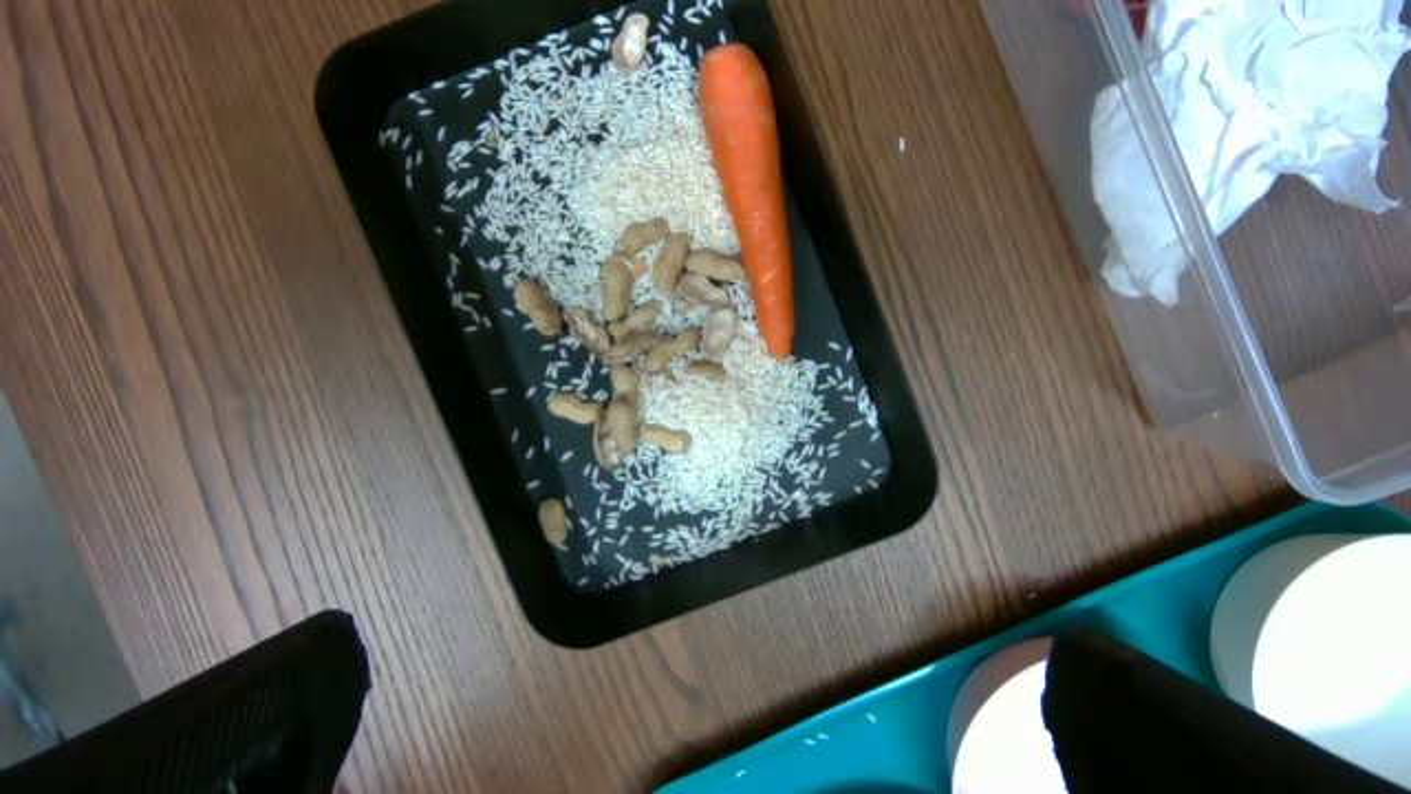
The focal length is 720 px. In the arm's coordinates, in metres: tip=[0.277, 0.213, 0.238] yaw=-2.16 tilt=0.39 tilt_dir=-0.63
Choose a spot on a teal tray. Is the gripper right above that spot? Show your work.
Teal tray: at (869, 748)
Spot straight below the gripper: (695, 438)
Offset right in the picture ≈ 0.086 m
Offset up in the picture ≈ -0.153 m
Picture right, in the arm's axes = (cos(yaw), sin(yaw)) = (cos(-2.16), sin(-2.16)) = (-0.556, -0.831)
Picture up, in the arm's axes = (-sin(yaw), cos(yaw)) = (0.831, -0.556)
Move = offset right · picture right + offset up · picture up = 0.086 · (-0.556, -0.831) + (-0.153) · (0.831, -0.556) = (-0.175, 0.014) m
Target = tip + move = (0.277, 0.213) + (-0.175, 0.014) = (0.102, 0.227) m
Distance to move = √((-0.175)² + 0.014²) = 0.176 m
Lined up (within 0.02 m)? 0.176 ≥ 0.02, so no
